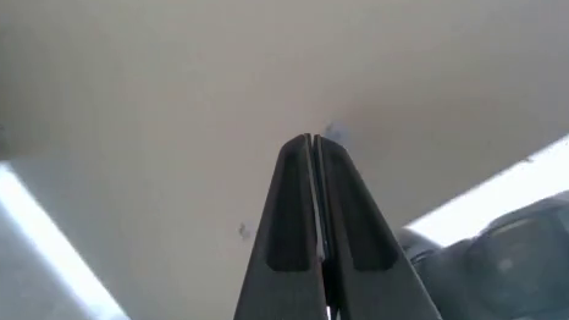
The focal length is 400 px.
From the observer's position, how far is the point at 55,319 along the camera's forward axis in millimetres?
648

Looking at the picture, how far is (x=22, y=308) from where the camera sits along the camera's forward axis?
2.064ft

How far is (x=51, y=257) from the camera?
0.680 metres

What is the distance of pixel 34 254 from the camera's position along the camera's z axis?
66.0cm

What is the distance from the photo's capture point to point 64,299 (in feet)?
2.182

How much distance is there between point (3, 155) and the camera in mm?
600

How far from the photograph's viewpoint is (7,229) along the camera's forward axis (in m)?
0.650

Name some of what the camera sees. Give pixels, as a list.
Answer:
- pale panel (260,43)
